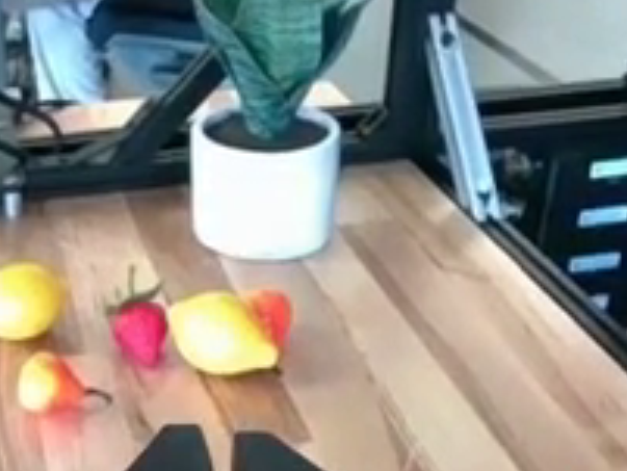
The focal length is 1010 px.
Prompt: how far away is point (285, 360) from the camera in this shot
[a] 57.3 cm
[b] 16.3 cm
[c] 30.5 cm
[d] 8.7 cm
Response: a

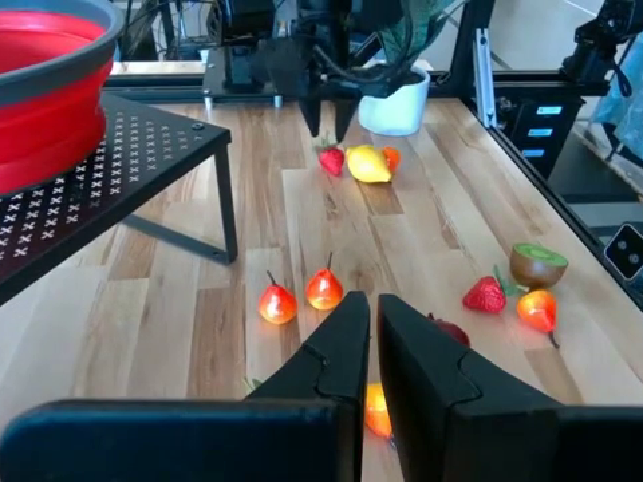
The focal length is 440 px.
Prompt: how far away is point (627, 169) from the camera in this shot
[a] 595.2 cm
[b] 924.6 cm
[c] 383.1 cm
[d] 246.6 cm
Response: d

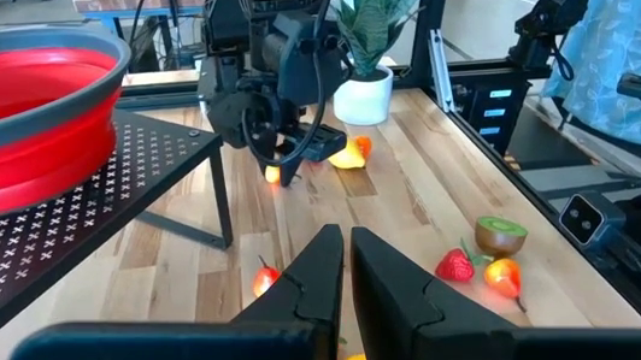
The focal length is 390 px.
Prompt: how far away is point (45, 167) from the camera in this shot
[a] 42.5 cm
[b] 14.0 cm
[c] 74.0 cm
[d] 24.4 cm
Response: d

